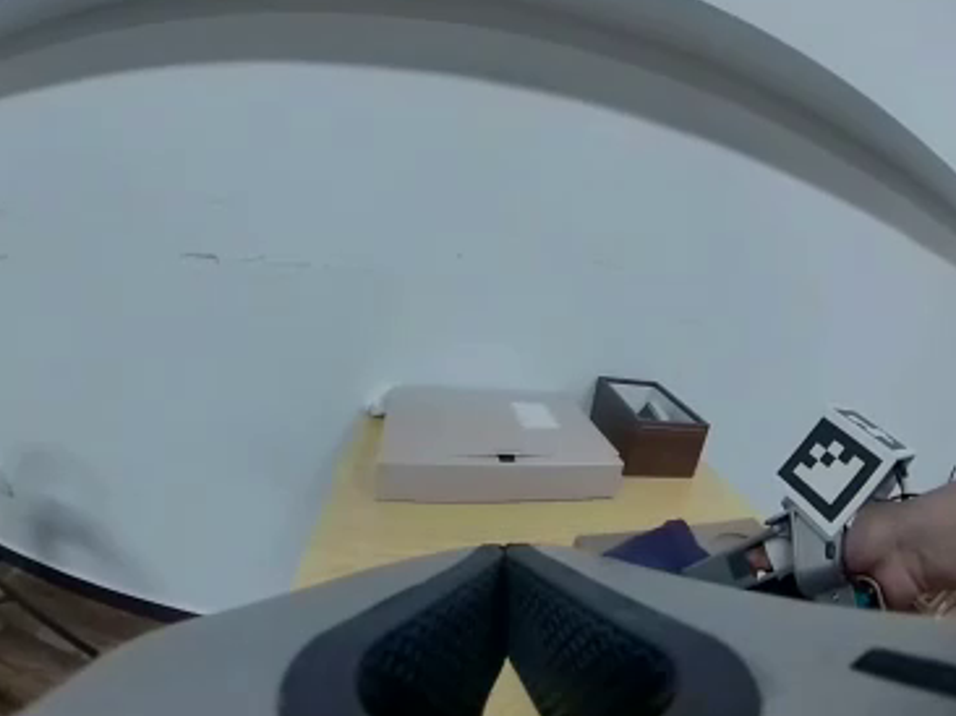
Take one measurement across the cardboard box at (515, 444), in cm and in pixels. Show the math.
True size ≈ 31.1 cm
Endpoints: (382, 444), (607, 444)
Size in the image = 607 − 382 = 225 px
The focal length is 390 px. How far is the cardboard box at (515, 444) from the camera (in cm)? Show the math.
Distance = focal length × true size / size in the image = 390 × 31.1 / 225 = 53.9 cm
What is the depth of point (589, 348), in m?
0.727
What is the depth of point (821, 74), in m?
0.501
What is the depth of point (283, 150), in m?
0.559
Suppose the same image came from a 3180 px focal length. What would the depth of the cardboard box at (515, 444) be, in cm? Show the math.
Distance = focal length × true size / size in the image = 3180 × 31.1 / 225 = 439.5 cm
